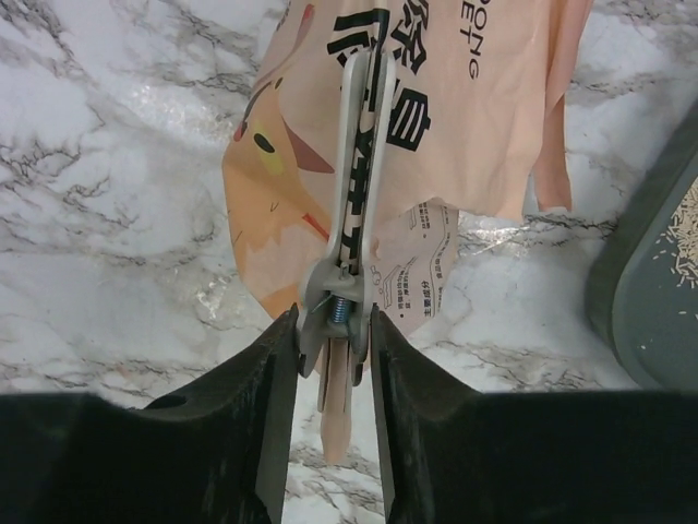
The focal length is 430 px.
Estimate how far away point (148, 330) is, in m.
0.30
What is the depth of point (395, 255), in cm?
19.1
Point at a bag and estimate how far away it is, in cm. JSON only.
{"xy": [485, 66], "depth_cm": 15.8}
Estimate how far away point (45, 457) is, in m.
0.03
